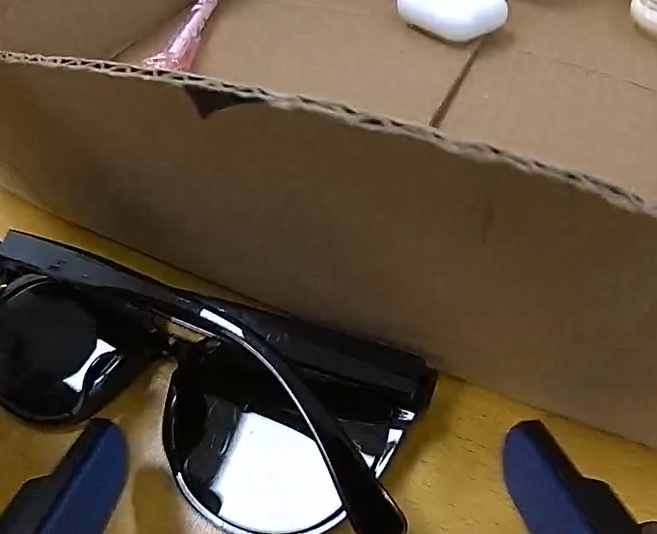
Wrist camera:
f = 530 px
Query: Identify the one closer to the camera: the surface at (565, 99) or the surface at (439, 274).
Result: the surface at (439, 274)
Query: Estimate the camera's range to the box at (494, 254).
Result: 3.0 inches
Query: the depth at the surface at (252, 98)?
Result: 2.7 inches
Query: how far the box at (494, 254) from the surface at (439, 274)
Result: 0.5 inches
